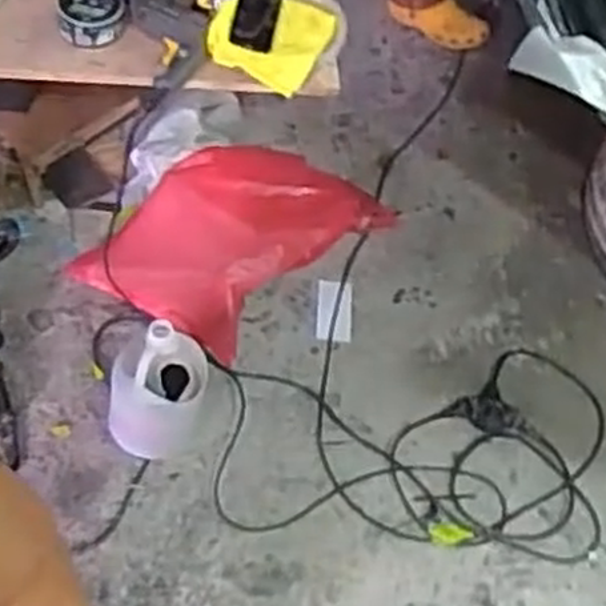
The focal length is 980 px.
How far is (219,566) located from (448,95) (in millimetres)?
1212

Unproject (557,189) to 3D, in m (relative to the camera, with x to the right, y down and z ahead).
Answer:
(0.533, -0.240, 2.101)

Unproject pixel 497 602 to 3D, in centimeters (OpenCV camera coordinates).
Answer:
(30.0, 46.5, 158.7)

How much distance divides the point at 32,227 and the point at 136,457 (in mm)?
549

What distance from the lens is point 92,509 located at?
1.60m

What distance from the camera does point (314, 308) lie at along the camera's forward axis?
6.123 ft

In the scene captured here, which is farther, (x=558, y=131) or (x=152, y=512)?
(x=558, y=131)

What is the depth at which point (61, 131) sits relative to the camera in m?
2.02

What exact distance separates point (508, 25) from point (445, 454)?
120.7 cm

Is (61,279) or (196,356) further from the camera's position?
(61,279)

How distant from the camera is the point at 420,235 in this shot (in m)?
2.00

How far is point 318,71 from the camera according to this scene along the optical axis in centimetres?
171.7

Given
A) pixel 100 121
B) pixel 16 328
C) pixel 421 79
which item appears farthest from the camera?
pixel 421 79

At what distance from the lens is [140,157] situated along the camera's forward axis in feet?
6.55

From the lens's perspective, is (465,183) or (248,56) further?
(465,183)

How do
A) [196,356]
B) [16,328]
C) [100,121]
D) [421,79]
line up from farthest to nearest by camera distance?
[421,79]
[100,121]
[16,328]
[196,356]

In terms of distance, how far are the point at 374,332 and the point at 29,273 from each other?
67.7 centimetres

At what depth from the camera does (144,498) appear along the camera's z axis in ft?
5.30

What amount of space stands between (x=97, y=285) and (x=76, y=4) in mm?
515

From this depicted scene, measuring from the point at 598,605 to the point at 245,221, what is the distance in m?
0.88

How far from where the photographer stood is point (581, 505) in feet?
5.54

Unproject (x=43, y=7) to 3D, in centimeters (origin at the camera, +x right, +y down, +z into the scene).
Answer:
(-46.2, -52.7, 169.4)

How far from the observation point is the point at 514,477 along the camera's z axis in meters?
1.70
